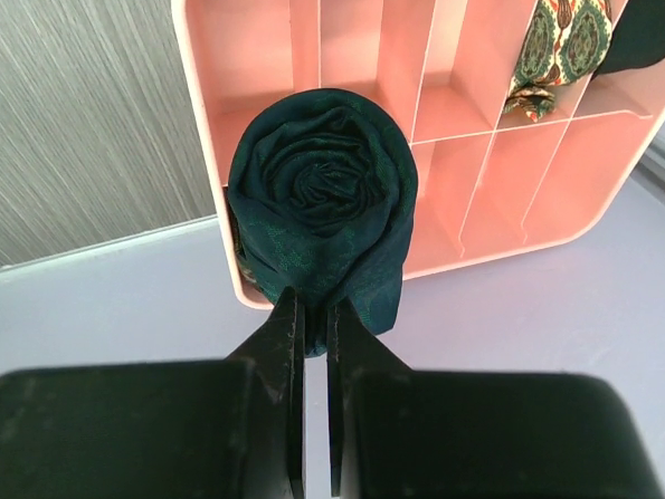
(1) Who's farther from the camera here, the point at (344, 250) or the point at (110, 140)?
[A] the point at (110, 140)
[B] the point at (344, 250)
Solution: [A]
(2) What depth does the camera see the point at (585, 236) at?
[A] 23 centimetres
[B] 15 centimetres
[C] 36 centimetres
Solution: [C]
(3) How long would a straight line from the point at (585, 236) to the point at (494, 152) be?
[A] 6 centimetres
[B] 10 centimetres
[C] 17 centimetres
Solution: [B]
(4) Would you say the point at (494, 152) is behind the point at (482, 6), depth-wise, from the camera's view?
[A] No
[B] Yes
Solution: [B]
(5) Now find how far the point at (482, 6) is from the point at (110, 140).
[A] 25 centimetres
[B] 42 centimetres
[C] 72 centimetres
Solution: [A]
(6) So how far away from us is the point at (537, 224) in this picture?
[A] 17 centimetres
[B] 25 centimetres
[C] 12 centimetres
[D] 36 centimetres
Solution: [D]
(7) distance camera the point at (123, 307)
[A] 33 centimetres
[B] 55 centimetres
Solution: [A]
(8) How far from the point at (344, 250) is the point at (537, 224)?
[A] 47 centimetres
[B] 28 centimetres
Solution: [B]
